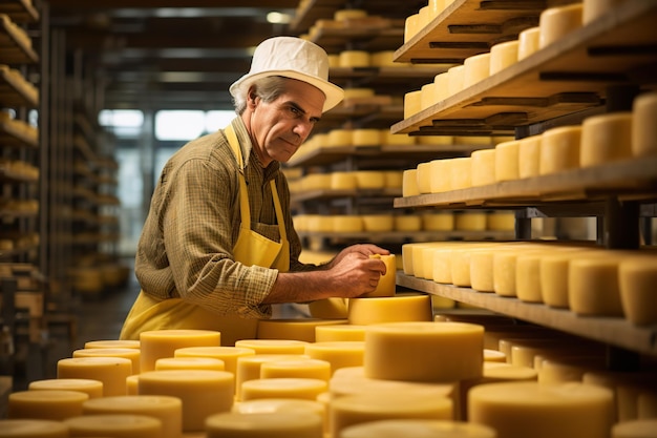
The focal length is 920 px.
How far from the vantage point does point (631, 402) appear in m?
2.08

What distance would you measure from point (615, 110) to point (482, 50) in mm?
1290

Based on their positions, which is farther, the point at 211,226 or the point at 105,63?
the point at 105,63

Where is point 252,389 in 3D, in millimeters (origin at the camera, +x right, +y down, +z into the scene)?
(-186, 416, 2260)

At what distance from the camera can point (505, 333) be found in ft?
9.62

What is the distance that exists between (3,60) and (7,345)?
297 centimetres

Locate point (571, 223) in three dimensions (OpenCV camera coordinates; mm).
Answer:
(2861, 49, 10875)

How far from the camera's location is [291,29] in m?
8.17

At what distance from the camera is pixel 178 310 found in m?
3.32

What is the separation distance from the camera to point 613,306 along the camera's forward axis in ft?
6.31

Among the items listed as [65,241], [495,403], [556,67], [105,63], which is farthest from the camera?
[105,63]

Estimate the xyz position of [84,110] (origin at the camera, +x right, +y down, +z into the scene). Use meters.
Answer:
(-3.70, -1.64, 14.01)

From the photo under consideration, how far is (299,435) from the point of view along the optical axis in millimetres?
1832

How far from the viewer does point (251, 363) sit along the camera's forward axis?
8.35ft

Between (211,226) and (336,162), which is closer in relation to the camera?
(211,226)

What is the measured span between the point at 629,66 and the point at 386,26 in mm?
4646

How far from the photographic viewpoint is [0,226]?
376 inches

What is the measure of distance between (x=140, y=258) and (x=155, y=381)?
4.21 feet

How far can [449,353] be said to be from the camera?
7.10 ft

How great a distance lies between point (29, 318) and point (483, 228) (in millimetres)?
3562

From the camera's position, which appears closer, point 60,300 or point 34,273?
point 34,273

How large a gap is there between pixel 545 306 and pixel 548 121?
1.44m

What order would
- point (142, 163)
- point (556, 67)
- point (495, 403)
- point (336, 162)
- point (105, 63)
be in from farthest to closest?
1. point (142, 163)
2. point (105, 63)
3. point (336, 162)
4. point (556, 67)
5. point (495, 403)
